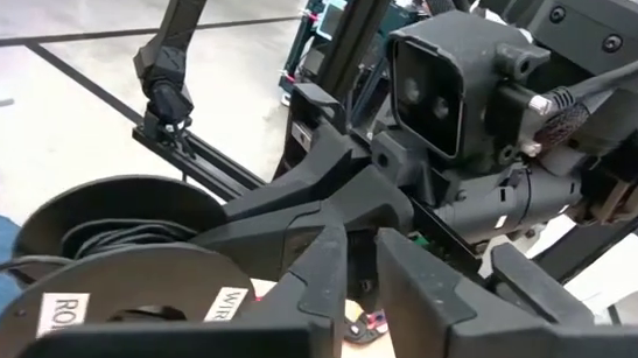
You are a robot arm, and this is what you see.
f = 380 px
Q1. please estimate depth for the surface at (x=386, y=154)
Don't use digits.
A1. Sixteen centimetres

Q2. please estimate depth for the surface at (x=535, y=181)
Don't use digits.
A2. Nineteen centimetres

Q3. please estimate depth for the surface at (x=498, y=1)
Don't use digits.
A3. Three hundred thirty-five centimetres

Q4. please estimate depth for the surface at (x=36, y=183)
Don't use digits.
A4. One hundred forty centimetres

Q5. please estimate depth for the surface at (x=388, y=203)
Don't use digits.
A5. Fourteen centimetres

Q6. please estimate depth for the surface at (x=228, y=71)
Don't use digits.
A6. Two hundred sixty-six centimetres

